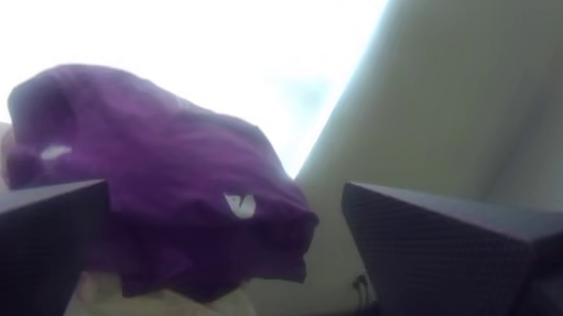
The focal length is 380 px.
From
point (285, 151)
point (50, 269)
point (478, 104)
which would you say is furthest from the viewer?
point (478, 104)

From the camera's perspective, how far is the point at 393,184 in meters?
1.13

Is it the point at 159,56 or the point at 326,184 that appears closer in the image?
the point at 159,56

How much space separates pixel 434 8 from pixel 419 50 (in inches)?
4.41

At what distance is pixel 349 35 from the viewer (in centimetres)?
77.7

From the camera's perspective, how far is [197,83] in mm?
711

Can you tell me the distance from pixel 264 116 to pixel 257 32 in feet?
0.63

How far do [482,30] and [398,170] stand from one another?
0.47 meters

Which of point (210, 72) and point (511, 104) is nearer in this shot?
point (210, 72)

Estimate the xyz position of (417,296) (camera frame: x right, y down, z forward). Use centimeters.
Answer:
(3.1, 3.2, 7.7)

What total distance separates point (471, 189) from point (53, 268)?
151.4cm

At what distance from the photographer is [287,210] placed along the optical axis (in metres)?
0.40

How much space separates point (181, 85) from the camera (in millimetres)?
701

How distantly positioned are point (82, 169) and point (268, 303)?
3.737ft

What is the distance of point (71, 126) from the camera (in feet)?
1.12

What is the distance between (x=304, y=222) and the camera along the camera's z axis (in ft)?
1.37

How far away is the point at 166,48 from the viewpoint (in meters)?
0.65

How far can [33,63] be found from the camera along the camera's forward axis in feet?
1.84

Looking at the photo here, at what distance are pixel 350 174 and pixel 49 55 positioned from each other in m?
0.79

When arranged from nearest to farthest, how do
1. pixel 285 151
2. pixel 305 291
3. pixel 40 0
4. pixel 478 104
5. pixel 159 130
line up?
pixel 159 130 < pixel 40 0 < pixel 285 151 < pixel 478 104 < pixel 305 291

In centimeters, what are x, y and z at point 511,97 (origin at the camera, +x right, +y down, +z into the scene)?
(81.9, -17.4, 114.6)

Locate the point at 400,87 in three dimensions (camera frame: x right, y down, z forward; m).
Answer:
(0.304, -0.169, 0.917)

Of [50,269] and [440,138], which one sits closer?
[50,269]
